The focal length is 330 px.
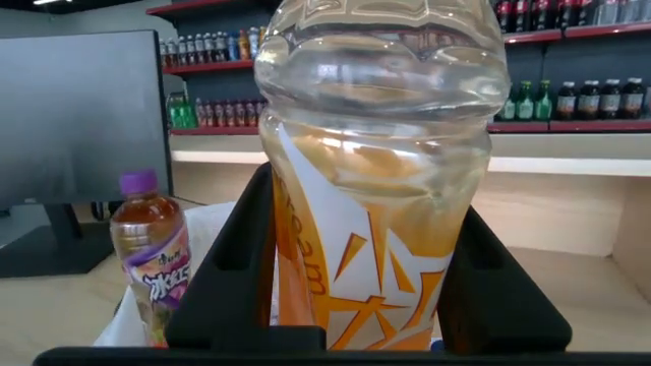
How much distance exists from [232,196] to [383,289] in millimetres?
653

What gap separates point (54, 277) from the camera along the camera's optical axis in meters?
0.563

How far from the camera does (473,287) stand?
0.244 ft

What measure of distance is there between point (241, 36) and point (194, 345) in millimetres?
2032

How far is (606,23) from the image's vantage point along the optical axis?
1.533 metres

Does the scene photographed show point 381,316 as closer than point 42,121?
Yes

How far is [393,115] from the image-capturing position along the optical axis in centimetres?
7.6

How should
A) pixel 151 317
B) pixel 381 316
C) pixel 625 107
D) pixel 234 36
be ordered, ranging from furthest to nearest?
1. pixel 234 36
2. pixel 625 107
3. pixel 151 317
4. pixel 381 316

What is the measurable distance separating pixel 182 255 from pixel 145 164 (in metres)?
0.335

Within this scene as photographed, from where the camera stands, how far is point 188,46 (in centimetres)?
185.3

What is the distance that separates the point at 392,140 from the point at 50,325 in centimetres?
57.7

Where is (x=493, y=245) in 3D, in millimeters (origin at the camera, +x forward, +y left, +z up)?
(85, -43, -16)

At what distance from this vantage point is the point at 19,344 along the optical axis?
0.425 m

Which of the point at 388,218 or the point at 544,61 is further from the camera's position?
the point at 544,61

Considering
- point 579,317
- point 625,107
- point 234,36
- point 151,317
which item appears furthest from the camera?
point 234,36

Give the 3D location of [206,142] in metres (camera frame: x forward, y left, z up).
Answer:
(0.627, 0.222, 0.073)

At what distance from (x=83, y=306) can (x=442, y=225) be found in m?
0.578

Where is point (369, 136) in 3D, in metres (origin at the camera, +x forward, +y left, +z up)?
(0.076, -0.010, 0.010)

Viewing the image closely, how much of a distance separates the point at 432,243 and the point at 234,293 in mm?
46

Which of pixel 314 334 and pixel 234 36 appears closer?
pixel 314 334

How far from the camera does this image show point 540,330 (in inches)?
2.53

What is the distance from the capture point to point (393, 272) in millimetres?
81

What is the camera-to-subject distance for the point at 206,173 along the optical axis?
694 millimetres
